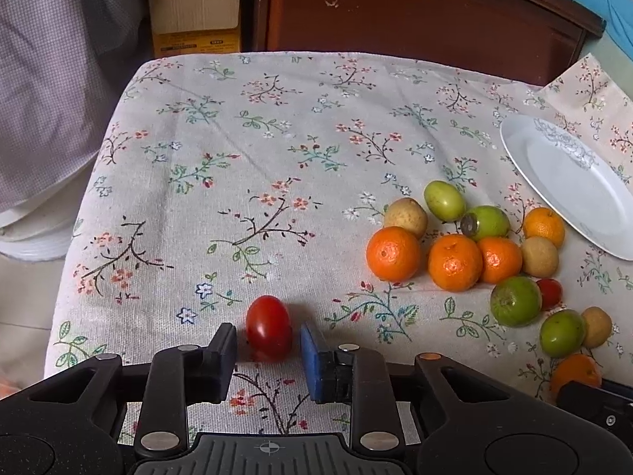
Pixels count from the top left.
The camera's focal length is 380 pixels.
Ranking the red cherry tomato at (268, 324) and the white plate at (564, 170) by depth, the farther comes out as the white plate.
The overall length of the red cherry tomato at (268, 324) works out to 29 mm.
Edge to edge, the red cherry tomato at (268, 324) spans 19 mm.
